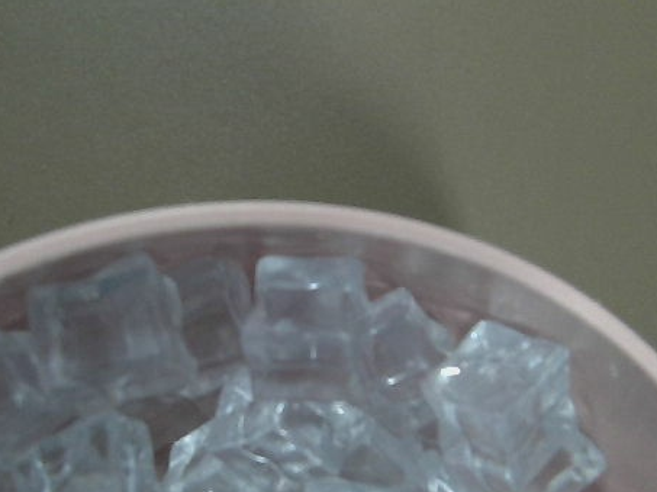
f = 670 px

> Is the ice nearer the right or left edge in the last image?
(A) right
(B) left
B
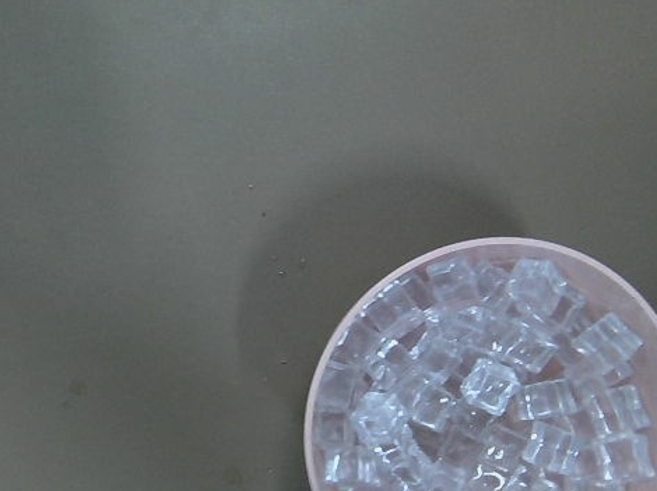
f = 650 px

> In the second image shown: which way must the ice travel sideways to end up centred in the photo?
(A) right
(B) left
B
